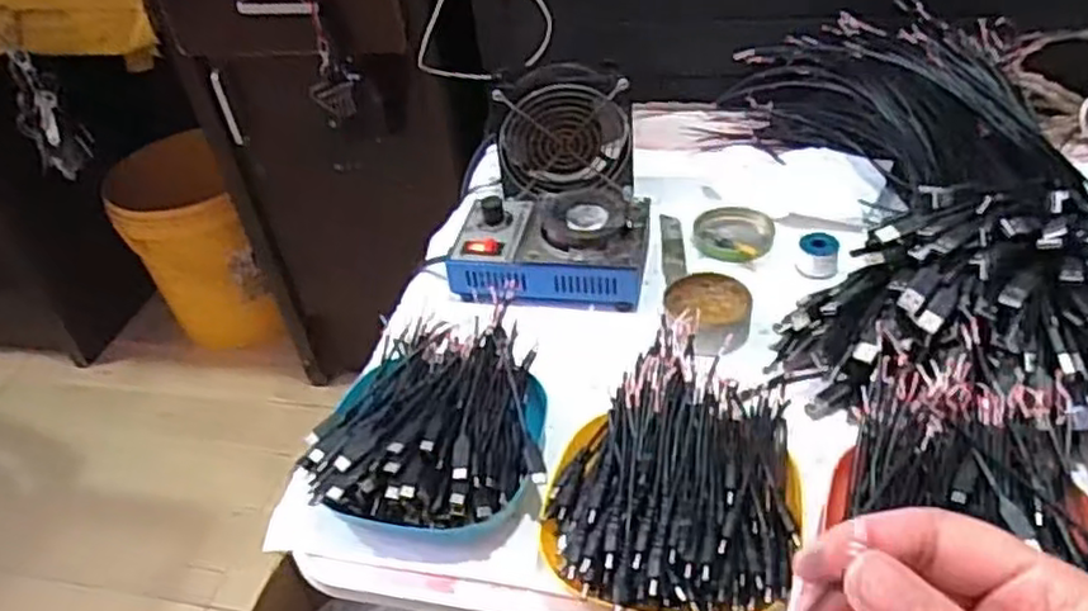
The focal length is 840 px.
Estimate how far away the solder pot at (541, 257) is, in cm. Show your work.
Endpoints: (450, 247), (647, 258)
Real size ≈ 15.6 cm
Size in pixels = √((647 − 450)² + (258 − 247)²) = 197 px
Distance = focal length × real size ÷ size in pixels = 840 × 15.6 ÷ 197 = 66.5 cm
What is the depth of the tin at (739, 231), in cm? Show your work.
Endpoints: (692, 235), (775, 235)
Real size ≈ 6.9 cm
Size in pixels = 775 − 692 = 83 px
Distance = focal length × real size ÷ size in pixels = 840 × 6.9 ÷ 83 = 69.8 cm
